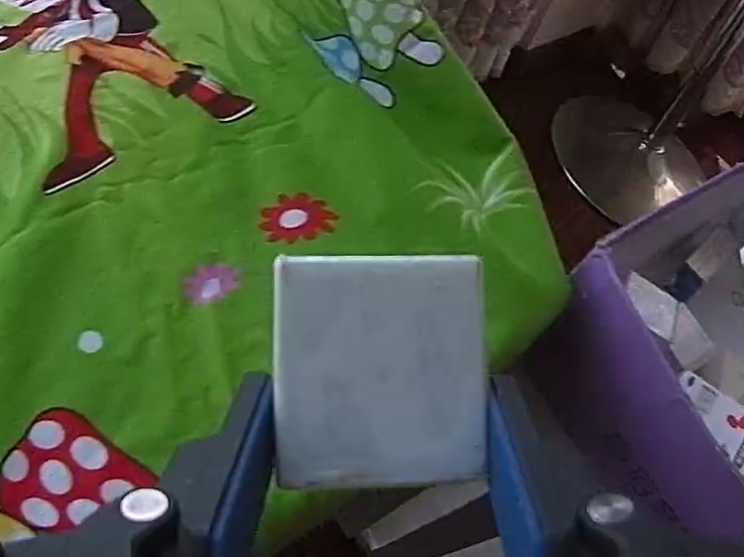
Is the small grey box @ 379,372 narrow enough to fit between fingers with a 70 millimeters opening? Write 1 for yes and 0 for no.
1

Okay, so there's the purple bin @ 609,381. Is the small grey box @ 379,372 farther from the camera than that, or closer?
closer

Look at the purple bin @ 609,381: is the small grey box @ 379,372 to its left or its right in the photo?
left

